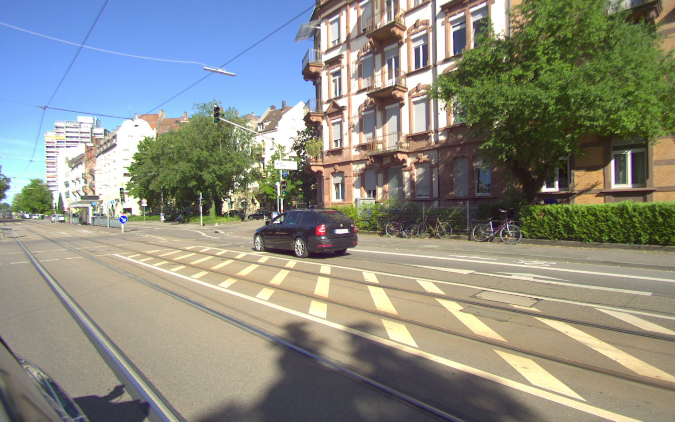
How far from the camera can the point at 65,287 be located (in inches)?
313

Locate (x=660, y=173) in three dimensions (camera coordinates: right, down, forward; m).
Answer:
(12.00, -1.35, 13.46)

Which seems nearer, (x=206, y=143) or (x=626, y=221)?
(x=626, y=221)

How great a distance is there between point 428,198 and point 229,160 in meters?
26.8

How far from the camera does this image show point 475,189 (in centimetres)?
1862

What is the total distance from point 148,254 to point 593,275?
14736 mm

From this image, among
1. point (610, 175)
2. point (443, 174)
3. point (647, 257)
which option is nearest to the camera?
point (647, 257)

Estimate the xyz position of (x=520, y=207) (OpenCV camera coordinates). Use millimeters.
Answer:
(6865, -124, 13529)

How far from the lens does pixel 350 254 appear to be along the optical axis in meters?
9.97

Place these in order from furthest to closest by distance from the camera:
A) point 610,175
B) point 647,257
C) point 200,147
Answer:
point 200,147 > point 610,175 > point 647,257

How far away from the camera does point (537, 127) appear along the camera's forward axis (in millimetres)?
11285

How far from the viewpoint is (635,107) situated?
368 inches

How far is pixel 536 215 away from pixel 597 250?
2.01m

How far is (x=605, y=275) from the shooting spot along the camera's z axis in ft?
24.6

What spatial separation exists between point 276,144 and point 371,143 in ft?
149

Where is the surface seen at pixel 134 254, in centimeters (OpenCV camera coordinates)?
(-843, 174, 1493)

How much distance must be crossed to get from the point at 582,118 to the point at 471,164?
8236 mm

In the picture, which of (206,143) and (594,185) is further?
(206,143)

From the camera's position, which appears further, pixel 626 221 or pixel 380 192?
pixel 380 192

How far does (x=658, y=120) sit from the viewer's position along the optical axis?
371 inches

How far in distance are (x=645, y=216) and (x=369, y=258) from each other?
7.57 m

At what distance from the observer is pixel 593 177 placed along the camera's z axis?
14.9 m

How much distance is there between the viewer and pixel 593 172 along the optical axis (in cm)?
1494
